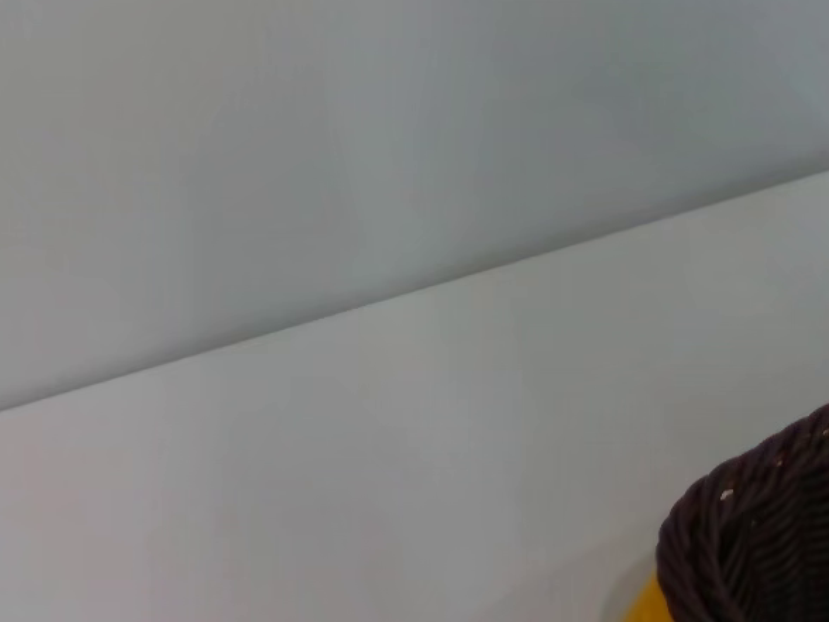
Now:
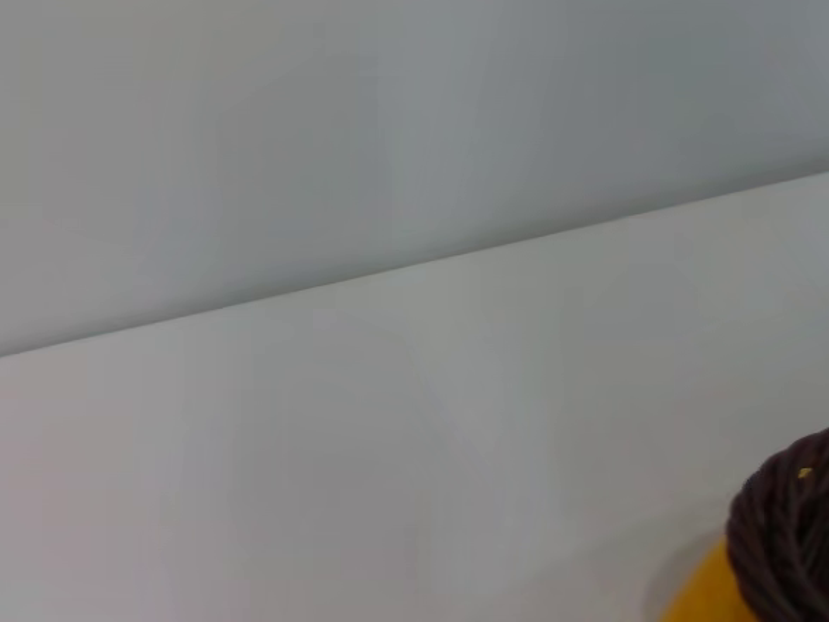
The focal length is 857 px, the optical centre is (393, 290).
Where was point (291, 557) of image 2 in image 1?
[270, 599]
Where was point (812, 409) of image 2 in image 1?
[752, 420]
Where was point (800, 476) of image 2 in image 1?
[721, 498]
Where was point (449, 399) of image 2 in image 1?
[413, 433]
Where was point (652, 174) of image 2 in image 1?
[594, 199]
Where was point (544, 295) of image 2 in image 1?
[499, 324]
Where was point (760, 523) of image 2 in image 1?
[686, 547]
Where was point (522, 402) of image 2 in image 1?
[483, 431]
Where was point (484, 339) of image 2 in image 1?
[444, 371]
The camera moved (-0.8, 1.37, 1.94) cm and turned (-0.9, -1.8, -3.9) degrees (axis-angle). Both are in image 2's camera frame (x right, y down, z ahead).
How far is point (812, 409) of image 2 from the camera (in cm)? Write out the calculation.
Match in image 1: (752, 420)
Lens distortion: small
Corrected for the turn = (752, 420) rotated by (0.9, 1.8, 3.9) degrees = (774, 433)
Parallax in x = 774 − 812 = -38 px
Pixels from centre = 774 − 393 = 381 px
Depth = (focal length × move right − pixels from centre × move ahead) / parallax = (857 × (-0.8) − 381 × 1.94) / (-38) = (-685.6 − 739.14) / (-38) = -1424.74 / (-38) = 37.5 cm
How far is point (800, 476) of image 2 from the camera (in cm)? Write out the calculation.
Match in image 1: (721, 498)
Lens distortion: small
Corrected for the turn = (721, 498) rotated by (0.9, 1.8, 3.9) degrees = (736, 509)
Parallax in x = 736 − 800 = -64 px
Pixels from centre = 736 − 393 = 343 px
Depth = (focal length × move right − pixels from centre × move ahead) / parallax = (857 × (-0.8) − 343 × 1.94) / (-64) = (-685.6 − 665.42) / (-64) = -1351.02 / (-64) = 21.1 cm
